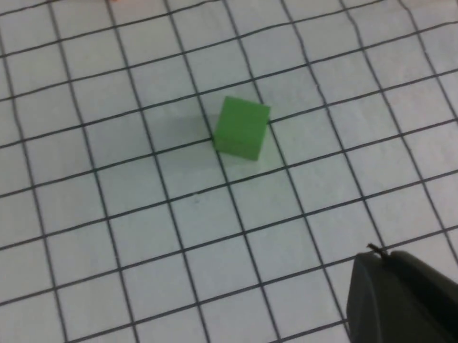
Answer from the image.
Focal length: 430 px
the green cube at (244,115) width, estimated: 0.035 metres
